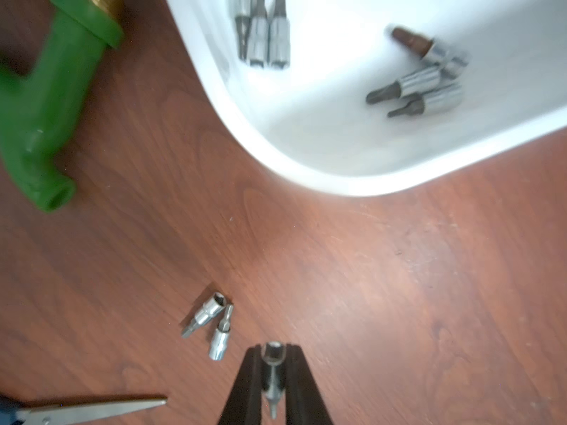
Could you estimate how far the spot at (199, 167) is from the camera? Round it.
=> 0.13 m
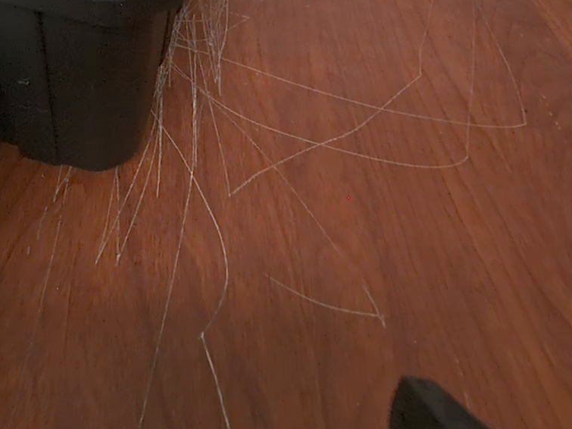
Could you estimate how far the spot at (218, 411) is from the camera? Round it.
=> 0.17 m
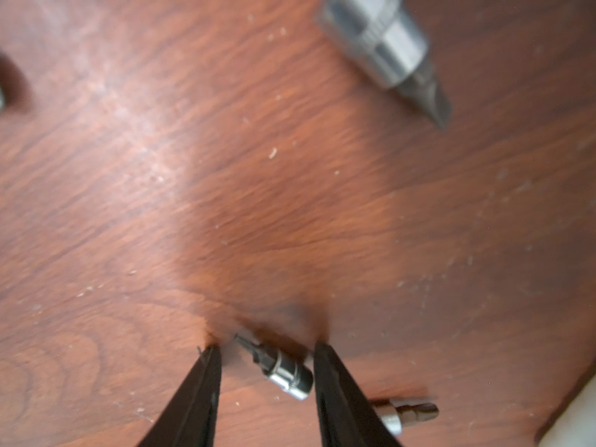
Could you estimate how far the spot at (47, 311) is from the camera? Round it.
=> 0.07 m
